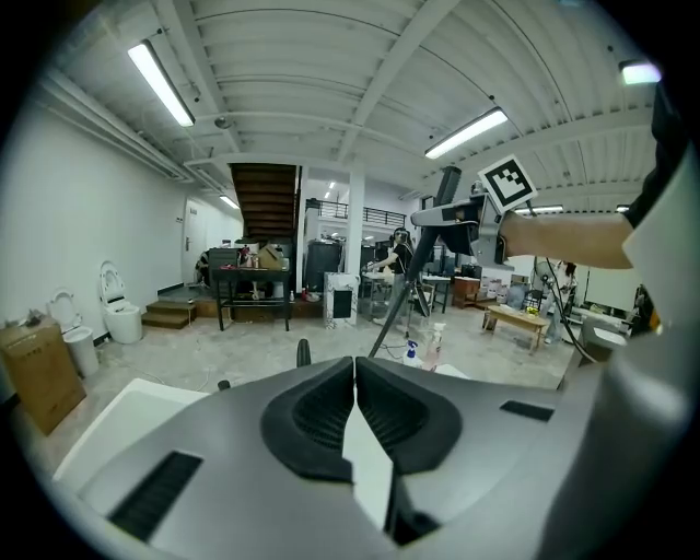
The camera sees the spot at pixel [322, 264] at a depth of 2.9 m.
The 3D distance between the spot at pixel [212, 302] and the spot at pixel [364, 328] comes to 2.5 m.
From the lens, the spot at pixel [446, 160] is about 2.2 m away.
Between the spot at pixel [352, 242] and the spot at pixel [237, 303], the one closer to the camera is the spot at pixel [237, 303].
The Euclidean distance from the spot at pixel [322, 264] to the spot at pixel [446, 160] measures 2.9 m.
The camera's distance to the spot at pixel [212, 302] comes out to 2.2 m.
